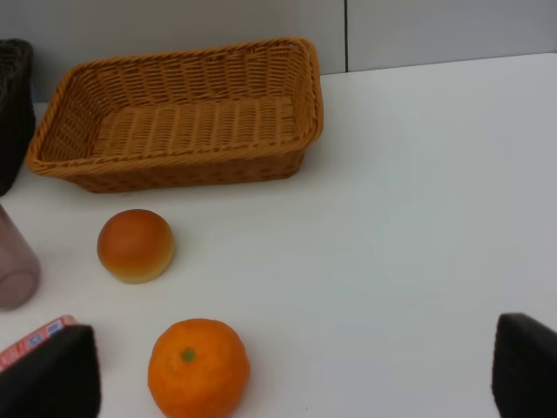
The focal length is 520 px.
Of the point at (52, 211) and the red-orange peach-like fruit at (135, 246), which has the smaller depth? The red-orange peach-like fruit at (135, 246), it seems.
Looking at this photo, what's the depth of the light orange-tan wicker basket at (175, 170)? Approximately 51.9 centimeters.
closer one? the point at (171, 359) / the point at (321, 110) The nearer one is the point at (171, 359).
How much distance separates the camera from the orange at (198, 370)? Looks like 35.5 centimeters.
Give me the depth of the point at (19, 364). Approximately 9.7 centimeters.
